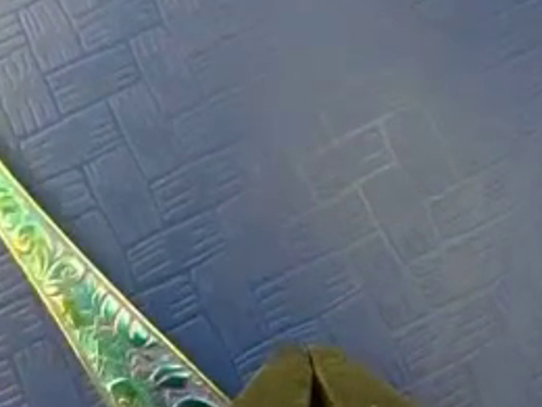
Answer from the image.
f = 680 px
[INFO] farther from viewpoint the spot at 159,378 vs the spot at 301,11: the spot at 301,11
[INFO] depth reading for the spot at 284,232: 12 centimetres
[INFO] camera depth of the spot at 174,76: 13 centimetres
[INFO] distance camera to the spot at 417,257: 12 centimetres
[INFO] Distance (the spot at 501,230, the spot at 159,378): 6 centimetres
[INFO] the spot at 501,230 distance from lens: 12 centimetres
